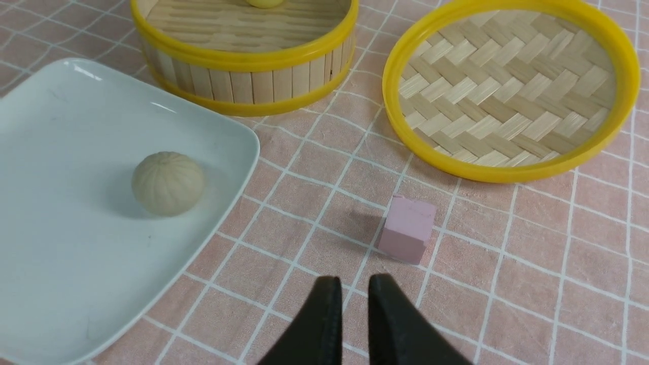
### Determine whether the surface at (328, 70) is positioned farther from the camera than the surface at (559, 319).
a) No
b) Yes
b)

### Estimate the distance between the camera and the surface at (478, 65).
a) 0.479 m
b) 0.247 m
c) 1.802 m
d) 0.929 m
a)

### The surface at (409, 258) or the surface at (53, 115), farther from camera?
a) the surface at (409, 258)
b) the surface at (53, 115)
b)

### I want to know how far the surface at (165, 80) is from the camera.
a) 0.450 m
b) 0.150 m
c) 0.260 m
a)

